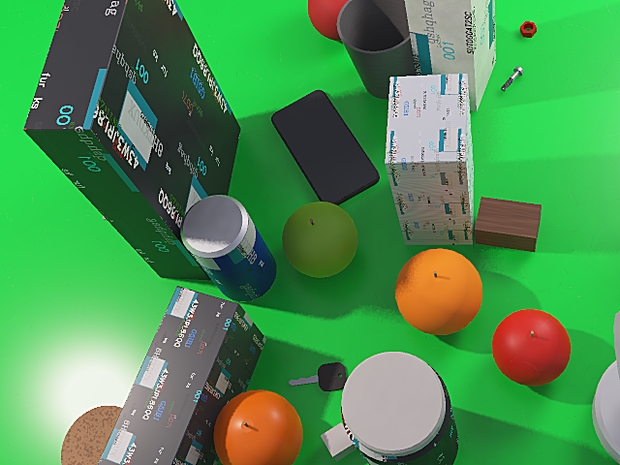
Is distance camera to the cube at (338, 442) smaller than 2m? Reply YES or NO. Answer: YES
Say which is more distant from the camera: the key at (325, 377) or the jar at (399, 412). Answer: the key
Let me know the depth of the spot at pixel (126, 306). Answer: 0.915m
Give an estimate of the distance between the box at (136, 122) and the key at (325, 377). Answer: 0.307m
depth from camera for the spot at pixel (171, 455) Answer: 0.727m
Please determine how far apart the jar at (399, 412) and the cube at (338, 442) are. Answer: 0.148m
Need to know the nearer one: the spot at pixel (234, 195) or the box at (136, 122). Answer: the box at (136, 122)
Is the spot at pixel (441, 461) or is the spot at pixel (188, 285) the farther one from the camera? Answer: the spot at pixel (188, 285)
